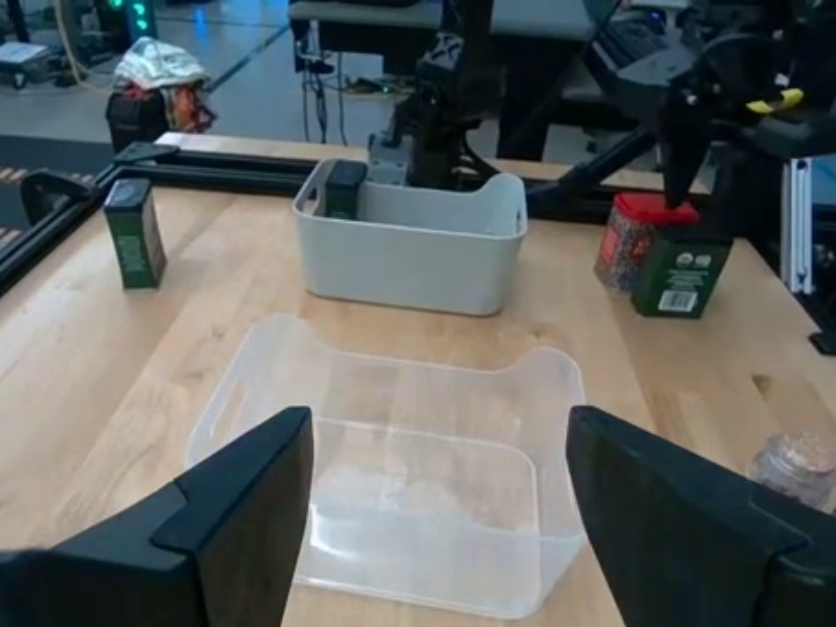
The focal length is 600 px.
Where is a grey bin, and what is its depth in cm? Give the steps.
Position in the image: (423, 257)
Opposite edges: (297, 230), (518, 246)
Apparent size = sqrt((518 - 297)^2 + (246 - 230)^2) = 222 px
True size ≈ 17.8 cm
Depth = focal length * true size / apparent size = 600 * 17.8 / 222 = 48.1 cm
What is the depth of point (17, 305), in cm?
50.5
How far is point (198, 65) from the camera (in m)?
2.712
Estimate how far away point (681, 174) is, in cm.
48.4
